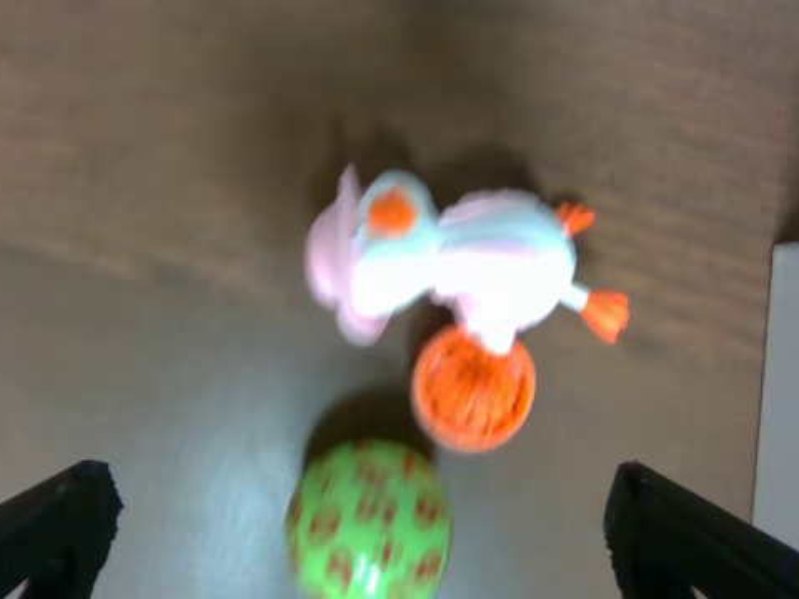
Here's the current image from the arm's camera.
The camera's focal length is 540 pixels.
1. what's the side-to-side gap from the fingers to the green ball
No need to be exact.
right: 6 mm
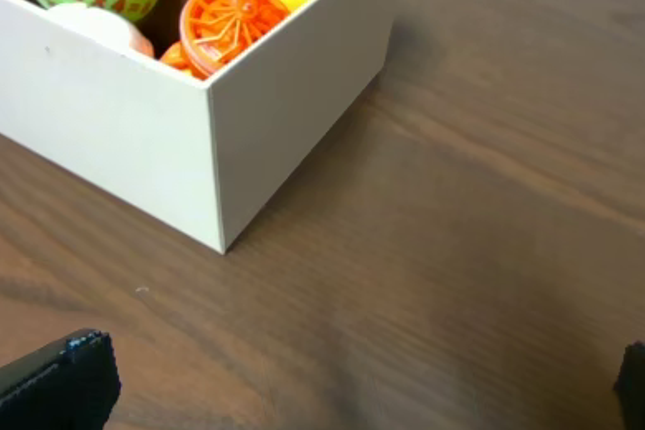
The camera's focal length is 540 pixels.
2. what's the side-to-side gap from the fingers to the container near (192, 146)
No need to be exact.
left: 66 mm
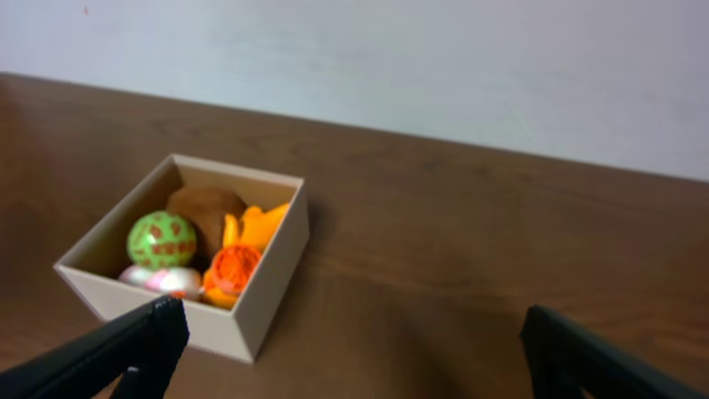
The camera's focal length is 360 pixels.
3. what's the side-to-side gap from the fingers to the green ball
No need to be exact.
left: 198 mm
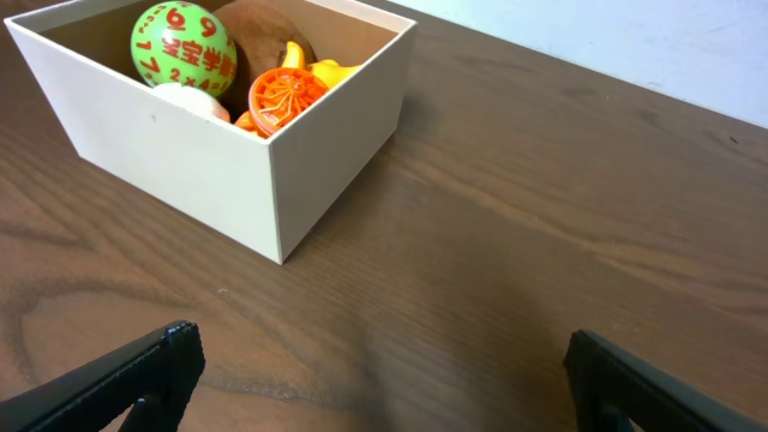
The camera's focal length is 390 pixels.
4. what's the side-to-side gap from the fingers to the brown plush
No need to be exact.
left: 94 mm
